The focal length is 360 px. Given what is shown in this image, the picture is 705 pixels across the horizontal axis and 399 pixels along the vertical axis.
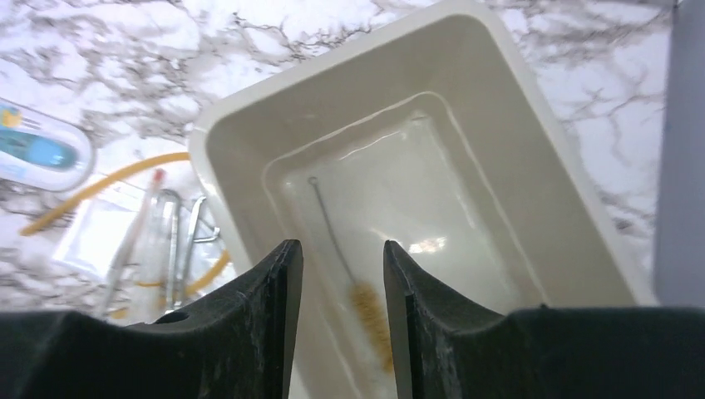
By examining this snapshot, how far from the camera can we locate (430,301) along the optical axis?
0.273 ft

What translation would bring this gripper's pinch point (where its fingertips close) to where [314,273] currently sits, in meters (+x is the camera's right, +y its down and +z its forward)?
(-0.034, 0.051, 0.200)

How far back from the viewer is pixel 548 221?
10.07 inches

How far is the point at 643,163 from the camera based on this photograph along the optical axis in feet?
1.18

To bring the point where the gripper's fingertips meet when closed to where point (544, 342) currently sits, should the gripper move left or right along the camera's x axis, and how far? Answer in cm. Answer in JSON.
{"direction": "right", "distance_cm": 2.2}

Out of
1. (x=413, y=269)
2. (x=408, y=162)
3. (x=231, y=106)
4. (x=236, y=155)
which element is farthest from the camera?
(x=408, y=162)

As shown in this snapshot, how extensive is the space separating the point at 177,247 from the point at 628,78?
492 millimetres

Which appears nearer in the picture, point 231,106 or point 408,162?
point 231,106

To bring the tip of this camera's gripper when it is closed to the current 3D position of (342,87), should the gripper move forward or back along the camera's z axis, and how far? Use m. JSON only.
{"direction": "forward", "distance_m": 0.103}

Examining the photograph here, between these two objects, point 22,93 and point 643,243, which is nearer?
point 643,243

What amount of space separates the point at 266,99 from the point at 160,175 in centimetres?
20.4

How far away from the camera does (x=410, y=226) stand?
354 millimetres

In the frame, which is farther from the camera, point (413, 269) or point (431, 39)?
point (431, 39)

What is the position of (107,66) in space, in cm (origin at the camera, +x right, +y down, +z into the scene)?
(-26.3, -14.5, 38.0)

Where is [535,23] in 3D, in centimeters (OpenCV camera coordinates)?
(19.3, -19.0, 38.0)

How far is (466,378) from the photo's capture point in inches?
1.92

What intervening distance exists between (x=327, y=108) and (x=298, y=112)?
0.081 feet

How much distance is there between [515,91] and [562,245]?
4.44 inches

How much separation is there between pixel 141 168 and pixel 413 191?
0.28 m

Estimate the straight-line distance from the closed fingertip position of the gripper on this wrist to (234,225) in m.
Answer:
0.09

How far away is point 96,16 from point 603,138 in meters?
0.55

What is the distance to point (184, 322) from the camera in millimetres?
67

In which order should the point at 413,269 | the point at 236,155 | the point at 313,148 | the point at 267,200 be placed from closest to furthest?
the point at 413,269 → the point at 236,155 → the point at 267,200 → the point at 313,148

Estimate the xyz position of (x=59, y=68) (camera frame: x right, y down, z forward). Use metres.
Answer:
(-0.315, -0.142, 0.380)

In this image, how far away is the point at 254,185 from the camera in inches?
11.14

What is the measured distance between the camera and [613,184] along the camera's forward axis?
1.174 feet

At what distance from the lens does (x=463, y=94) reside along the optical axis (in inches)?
11.37
